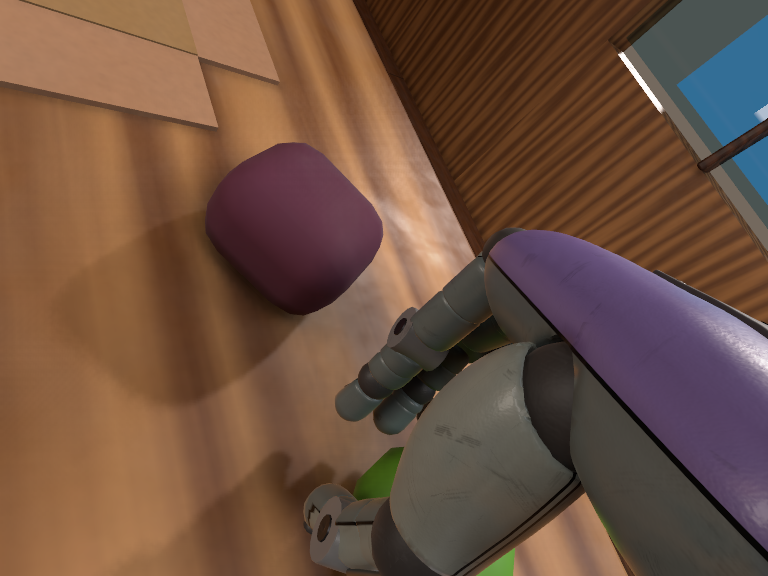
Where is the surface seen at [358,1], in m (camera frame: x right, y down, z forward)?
(-0.147, -1.647, 2.745)

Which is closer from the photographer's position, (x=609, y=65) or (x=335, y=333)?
(x=335, y=333)

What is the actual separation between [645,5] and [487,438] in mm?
2142

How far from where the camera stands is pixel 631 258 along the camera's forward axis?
176.4cm

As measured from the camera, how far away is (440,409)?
0.292 feet

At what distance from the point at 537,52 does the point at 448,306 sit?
7.286 feet

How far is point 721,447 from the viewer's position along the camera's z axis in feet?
0.175

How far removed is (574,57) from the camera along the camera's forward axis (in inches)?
74.98

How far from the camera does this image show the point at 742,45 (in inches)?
75.28

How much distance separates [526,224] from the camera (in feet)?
6.806

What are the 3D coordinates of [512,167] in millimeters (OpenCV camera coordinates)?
(570, -535, 2119)

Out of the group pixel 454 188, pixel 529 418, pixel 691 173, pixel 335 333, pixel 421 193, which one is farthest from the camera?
pixel 454 188

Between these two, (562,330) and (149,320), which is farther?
(149,320)

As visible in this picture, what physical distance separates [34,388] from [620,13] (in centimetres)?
217.5

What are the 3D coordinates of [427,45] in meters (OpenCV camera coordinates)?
(0.225, -1.253, 2.467)

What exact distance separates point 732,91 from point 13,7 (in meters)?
2.440

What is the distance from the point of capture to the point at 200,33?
0.265 m

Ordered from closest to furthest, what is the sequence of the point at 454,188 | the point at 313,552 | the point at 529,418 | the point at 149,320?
the point at 529,418, the point at 313,552, the point at 149,320, the point at 454,188

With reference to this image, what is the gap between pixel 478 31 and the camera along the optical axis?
2.236 meters

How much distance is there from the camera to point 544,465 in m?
0.077

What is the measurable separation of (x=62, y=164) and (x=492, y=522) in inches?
7.58

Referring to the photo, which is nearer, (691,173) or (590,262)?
(590,262)

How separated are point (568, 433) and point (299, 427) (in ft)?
0.430
